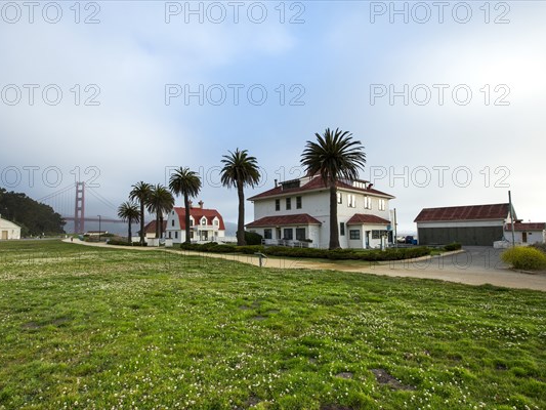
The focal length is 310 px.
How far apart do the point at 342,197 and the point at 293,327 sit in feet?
116

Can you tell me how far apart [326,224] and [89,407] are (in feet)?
123

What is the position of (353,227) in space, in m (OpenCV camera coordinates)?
(10.66, 2.93, 41.40)

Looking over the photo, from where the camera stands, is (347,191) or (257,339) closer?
(257,339)

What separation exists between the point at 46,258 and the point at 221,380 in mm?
28023

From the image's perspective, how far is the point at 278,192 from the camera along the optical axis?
1867 inches

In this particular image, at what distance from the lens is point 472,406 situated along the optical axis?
167 inches

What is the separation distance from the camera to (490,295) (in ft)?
38.9

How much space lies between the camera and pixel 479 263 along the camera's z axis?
24055mm

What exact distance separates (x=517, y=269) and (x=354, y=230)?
70.7ft

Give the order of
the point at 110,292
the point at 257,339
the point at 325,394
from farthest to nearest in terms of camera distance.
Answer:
the point at 110,292, the point at 257,339, the point at 325,394

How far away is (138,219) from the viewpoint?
71367 mm

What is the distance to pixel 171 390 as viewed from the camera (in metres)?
4.47

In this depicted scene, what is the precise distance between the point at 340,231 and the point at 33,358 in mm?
37671

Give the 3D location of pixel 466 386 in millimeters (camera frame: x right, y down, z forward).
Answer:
(2913, 2740, 4765)

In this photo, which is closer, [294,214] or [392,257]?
[392,257]

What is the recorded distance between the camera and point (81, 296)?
415 inches

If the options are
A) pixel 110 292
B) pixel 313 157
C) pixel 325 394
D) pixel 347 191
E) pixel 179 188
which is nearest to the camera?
pixel 325 394

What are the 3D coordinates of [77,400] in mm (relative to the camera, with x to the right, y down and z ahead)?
(-2670, 2664, 4183)

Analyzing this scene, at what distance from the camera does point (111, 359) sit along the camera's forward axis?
5.46 m

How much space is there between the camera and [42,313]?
844 cm

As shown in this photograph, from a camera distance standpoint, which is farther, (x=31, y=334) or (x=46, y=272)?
(x=46, y=272)

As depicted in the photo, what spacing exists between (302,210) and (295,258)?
1627 cm
